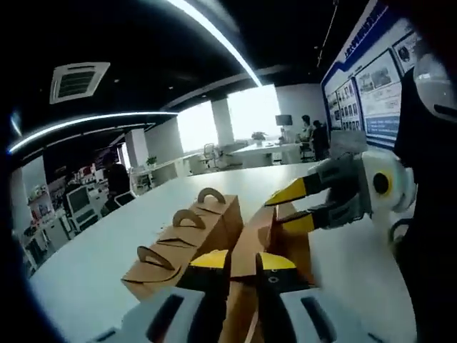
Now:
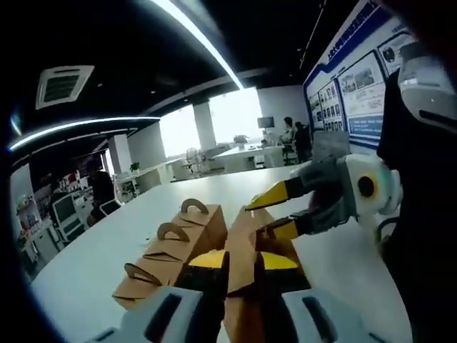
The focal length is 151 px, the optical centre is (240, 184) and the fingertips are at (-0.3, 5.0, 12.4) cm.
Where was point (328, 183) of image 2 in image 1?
[344, 179]
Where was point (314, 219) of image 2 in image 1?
[330, 213]
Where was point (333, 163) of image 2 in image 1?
[349, 160]
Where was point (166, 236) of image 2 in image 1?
[181, 223]
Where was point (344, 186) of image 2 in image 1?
[360, 182]
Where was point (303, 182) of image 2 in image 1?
[321, 178]
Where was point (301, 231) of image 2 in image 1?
[317, 225]
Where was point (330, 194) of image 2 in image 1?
[346, 191]
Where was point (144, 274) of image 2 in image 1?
[157, 257]
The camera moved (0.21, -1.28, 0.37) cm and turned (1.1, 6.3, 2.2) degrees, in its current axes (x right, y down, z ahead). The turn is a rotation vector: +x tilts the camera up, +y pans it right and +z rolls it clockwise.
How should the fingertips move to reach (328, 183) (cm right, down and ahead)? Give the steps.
In image 1: (344, 179)
Lens distortion: too large to triangulate
Estimated depth ≈ 16.4 cm
Right of the camera ≈ 10.9 cm
Down from the camera ≈ -0.1 cm
Offset = (right, down, depth) - fingertips = (10.9, -0.1, 16.4) - (-0.3, 5.0, 12.4) = (11.2, -5.1, 4.0) cm
If I closed now, would that point be between the fingertips? no
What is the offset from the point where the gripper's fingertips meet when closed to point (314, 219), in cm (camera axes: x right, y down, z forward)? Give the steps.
In image 1: (330, 213)
Lens distortion: too large to triangulate
Estimated depth ≈ 15.6 cm
Right of the camera ≈ 8.6 cm
Down from the camera ≈ 4.1 cm
Offset = (right, down, depth) - fingertips = (8.6, 4.1, 15.6) - (-0.3, 5.0, 12.4) = (8.9, -0.9, 3.2) cm
If I closed now, would that point be between the fingertips? no
